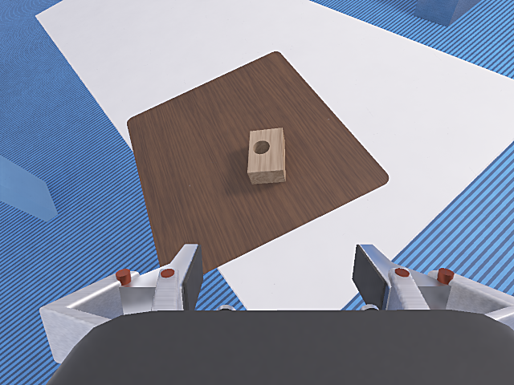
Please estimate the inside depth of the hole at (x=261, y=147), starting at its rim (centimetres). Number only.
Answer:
2.1
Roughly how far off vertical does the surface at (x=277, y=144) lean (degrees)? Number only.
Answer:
90
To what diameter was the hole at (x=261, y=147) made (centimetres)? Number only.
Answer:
2.6
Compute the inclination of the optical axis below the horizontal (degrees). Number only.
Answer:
59
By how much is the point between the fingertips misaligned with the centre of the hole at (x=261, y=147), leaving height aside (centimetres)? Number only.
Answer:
23.9
